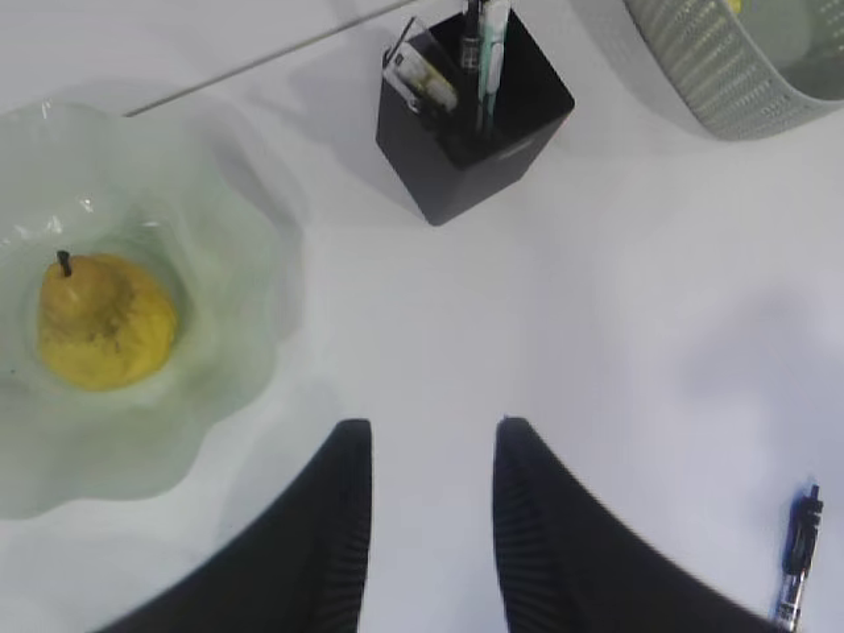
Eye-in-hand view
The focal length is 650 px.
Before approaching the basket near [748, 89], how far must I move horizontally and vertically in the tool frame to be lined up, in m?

The gripper should go 0.188 m right and 0.047 m up.

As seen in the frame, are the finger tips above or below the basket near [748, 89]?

In the frame, the finger tips are below the basket near [748, 89].

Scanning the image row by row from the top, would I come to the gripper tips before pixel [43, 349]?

No.

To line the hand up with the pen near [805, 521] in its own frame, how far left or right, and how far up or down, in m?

The alignment correction needed for the pen near [805, 521] in the tool frame is 0.233 m right and 0.204 m down.

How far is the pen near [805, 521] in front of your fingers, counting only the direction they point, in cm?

Still 22.8 cm.

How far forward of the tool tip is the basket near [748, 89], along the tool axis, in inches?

It's 12.0 in.

